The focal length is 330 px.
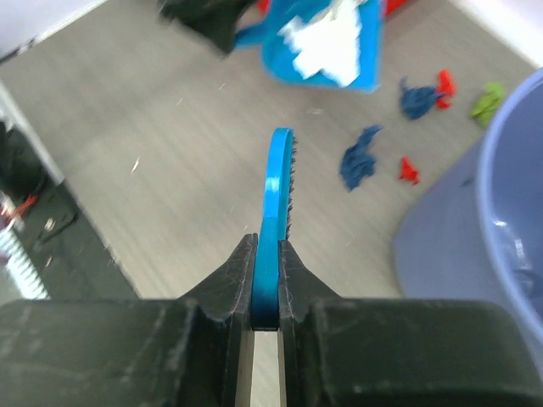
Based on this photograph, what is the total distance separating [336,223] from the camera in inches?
18.55

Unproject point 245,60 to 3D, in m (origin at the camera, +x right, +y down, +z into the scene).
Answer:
(-0.045, -0.238, 0.553)

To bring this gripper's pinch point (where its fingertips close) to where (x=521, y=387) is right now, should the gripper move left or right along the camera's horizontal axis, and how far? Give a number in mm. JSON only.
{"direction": "right", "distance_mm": 25}

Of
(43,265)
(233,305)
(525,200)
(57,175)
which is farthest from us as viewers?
(57,175)

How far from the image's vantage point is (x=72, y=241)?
477 millimetres

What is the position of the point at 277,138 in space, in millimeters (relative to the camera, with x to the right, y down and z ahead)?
(2, -34, 173)

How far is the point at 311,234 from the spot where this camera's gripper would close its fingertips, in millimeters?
325

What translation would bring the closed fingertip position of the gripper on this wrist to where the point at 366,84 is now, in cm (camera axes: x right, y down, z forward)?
(9.2, -13.1, 16.6)

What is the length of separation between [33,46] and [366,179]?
2.029ft

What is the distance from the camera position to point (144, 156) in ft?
1.681

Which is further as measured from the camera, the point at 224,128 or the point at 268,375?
the point at 224,128

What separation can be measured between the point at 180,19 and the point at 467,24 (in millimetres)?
504

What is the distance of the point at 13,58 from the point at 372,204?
25.88 inches

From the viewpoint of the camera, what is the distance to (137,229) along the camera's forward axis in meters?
0.481

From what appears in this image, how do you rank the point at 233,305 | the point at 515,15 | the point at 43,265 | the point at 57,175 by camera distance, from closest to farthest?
the point at 233,305 → the point at 43,265 → the point at 57,175 → the point at 515,15

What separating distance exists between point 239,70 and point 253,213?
245mm

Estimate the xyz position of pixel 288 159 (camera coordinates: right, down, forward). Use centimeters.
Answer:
(0.8, -2.2, 17.1)

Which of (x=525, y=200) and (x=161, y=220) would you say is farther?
(x=161, y=220)

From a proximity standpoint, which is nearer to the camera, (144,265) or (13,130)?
(144,265)

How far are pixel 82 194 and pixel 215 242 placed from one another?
0.219 meters

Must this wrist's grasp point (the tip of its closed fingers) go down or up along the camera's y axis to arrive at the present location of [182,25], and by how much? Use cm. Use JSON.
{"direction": "up", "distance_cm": 18.8}

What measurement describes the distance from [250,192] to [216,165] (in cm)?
6.8

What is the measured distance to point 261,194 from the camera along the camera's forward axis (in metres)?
0.487

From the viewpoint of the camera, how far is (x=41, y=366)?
30mm

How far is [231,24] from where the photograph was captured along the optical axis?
31.9 centimetres

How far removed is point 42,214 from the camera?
1.596 ft

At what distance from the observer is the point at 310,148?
0.504 m
